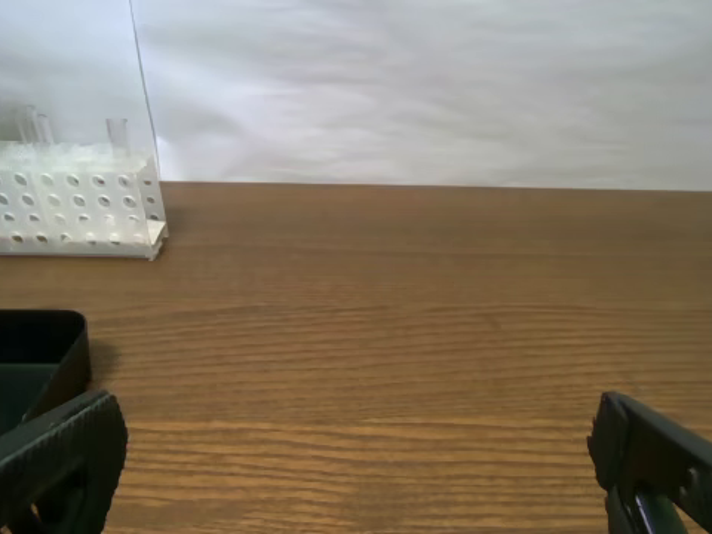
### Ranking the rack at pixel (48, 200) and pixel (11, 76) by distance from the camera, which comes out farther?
pixel (11, 76)

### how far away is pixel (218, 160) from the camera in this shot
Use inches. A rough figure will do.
approx. 24 in

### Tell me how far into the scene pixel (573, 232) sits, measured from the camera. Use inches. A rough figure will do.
approx. 21 in

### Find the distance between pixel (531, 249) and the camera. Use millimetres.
approx. 500 mm

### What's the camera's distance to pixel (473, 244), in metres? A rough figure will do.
approx. 0.51 m

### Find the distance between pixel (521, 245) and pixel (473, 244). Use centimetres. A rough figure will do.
approx. 5 cm

